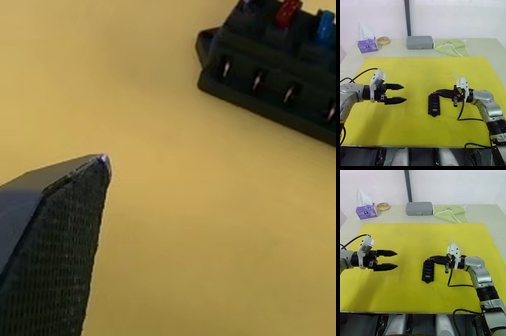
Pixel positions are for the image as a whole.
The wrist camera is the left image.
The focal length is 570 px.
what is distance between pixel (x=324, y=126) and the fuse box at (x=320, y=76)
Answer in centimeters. The distance separating pixel (x=324, y=126) and the fuse box at (x=320, y=76) is roughly 2.2 cm.
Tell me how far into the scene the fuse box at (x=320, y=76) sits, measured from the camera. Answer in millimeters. The distance between the lens and the fuse box at (x=320, y=76) is 218 mm.
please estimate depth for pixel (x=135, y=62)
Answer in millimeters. The z-distance from the camera to pixel (x=135, y=62) is 252 mm.
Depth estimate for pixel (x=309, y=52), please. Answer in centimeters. Pixel (x=309, y=52) appears at a camera distance of 21.8 cm.
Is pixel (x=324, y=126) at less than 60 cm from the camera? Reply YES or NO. YES
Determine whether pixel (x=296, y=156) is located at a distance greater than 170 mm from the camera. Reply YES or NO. YES
